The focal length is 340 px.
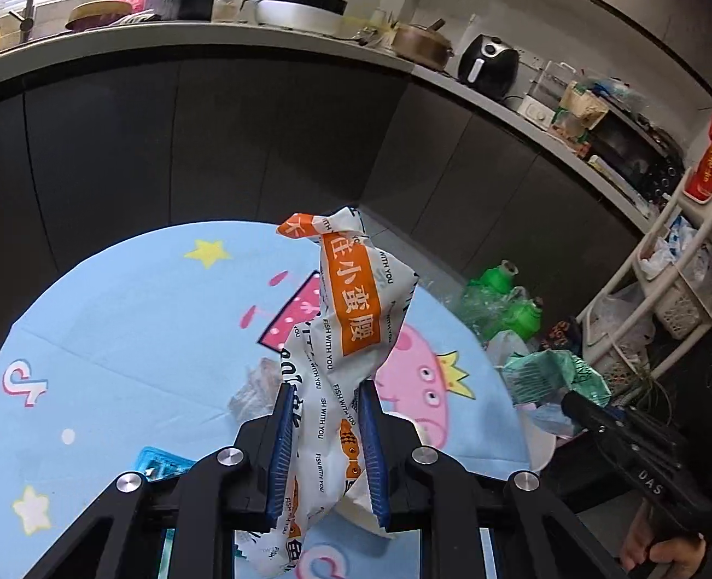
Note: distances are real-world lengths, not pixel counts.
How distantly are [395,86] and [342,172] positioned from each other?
0.443 m

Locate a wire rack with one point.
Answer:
(687,273)

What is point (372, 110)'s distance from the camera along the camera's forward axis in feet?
3.975

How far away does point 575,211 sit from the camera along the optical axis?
1077 mm

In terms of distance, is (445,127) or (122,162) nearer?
(122,162)

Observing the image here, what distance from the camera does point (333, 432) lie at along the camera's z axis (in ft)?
0.348

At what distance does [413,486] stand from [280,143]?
1.043m

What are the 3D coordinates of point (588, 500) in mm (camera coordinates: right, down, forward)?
(696, 583, 652)

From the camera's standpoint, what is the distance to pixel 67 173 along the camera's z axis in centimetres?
45.5

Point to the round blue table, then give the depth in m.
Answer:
(128, 329), 0.260 m

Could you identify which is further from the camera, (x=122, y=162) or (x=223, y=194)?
(x=223, y=194)

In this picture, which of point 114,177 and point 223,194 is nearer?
point 114,177

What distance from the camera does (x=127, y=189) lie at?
0.613m

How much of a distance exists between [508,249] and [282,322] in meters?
1.245

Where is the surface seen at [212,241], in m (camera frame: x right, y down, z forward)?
(-0.171, -0.060, 0.376)

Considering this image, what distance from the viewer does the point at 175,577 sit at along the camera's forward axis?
35mm

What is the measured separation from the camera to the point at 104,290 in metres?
0.274

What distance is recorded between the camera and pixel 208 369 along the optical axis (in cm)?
26.6

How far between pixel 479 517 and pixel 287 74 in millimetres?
989
